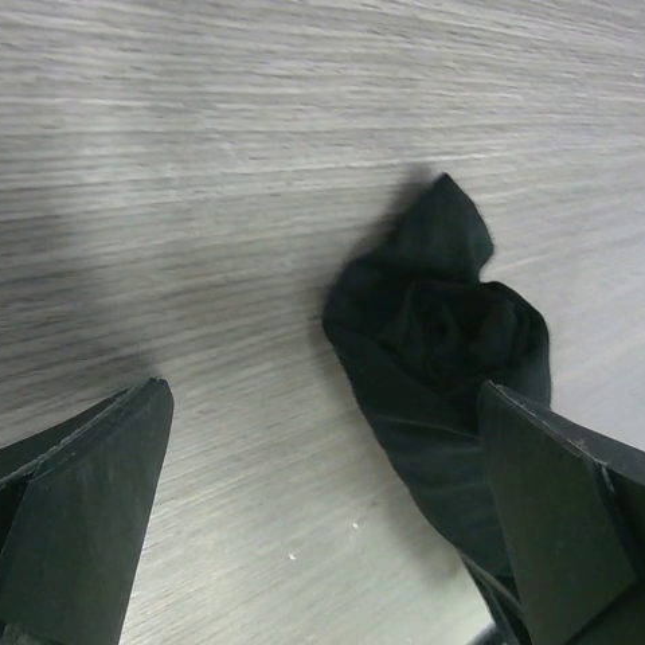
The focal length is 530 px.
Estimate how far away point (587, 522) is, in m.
0.09
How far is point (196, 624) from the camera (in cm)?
19.6
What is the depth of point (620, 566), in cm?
7.7
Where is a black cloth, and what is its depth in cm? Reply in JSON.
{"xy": [419, 332], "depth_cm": 17.8}
